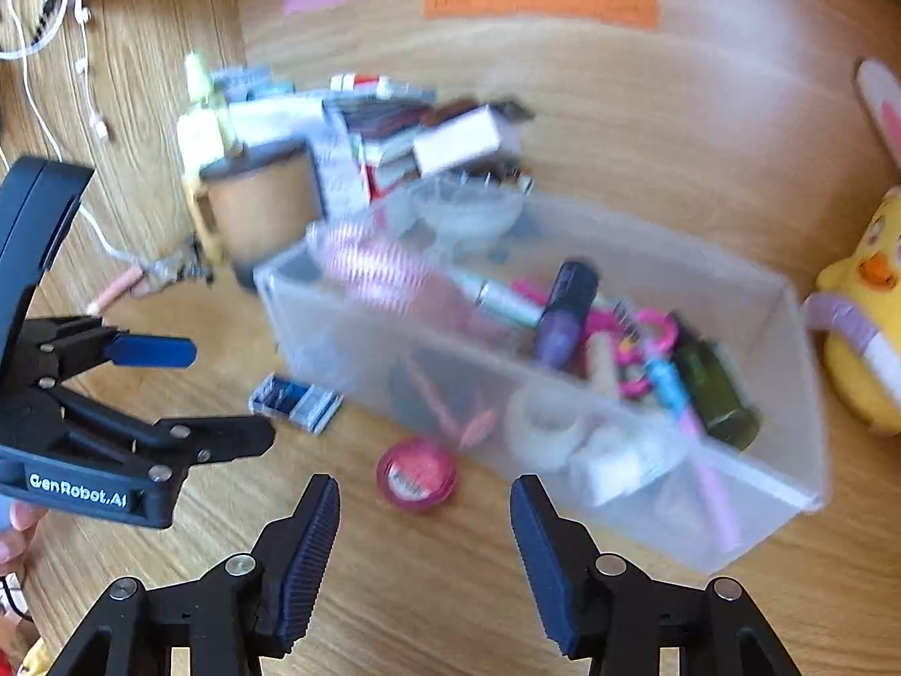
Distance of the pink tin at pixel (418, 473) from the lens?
About 18.1 centimeters from the camera.
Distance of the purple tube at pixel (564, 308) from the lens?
About 21.4 centimeters from the camera.
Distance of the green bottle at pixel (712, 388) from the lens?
About 15.9 centimeters from the camera.
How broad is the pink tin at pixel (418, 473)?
Just about 3.8 centimeters.
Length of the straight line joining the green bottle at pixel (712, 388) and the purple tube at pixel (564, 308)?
roughly 9.1 centimeters
